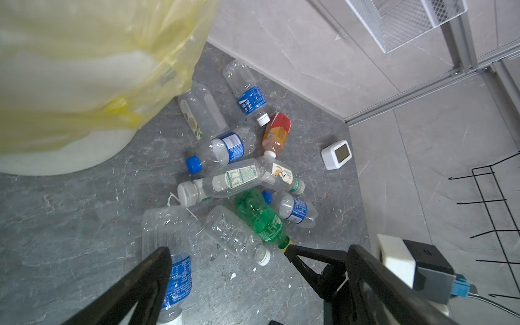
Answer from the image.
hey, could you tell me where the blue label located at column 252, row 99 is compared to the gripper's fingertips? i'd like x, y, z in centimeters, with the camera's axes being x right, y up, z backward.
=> (-1.9, 17.5, -34.8)
